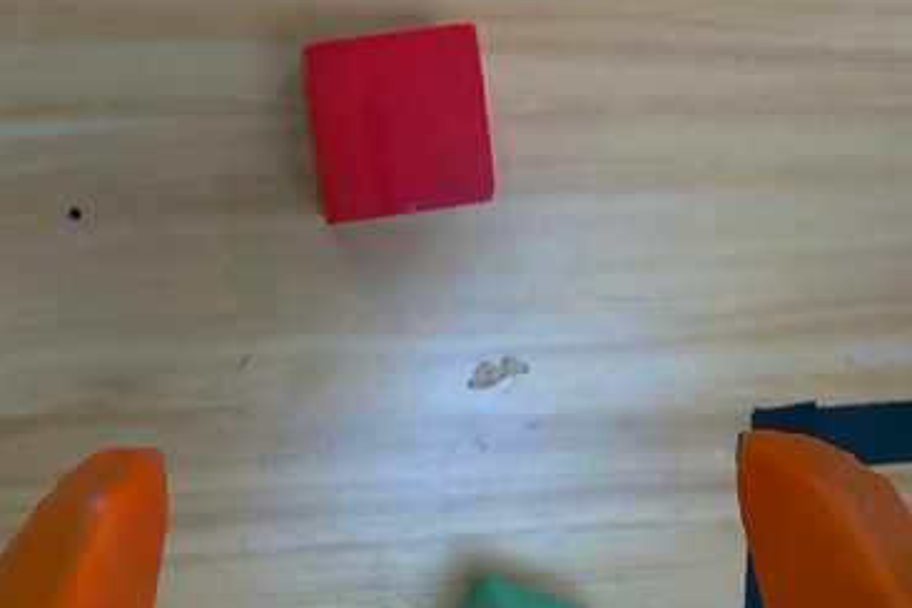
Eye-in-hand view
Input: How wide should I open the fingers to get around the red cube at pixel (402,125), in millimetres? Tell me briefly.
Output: About 39 mm.
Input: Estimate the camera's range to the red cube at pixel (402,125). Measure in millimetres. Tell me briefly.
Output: Around 223 mm.
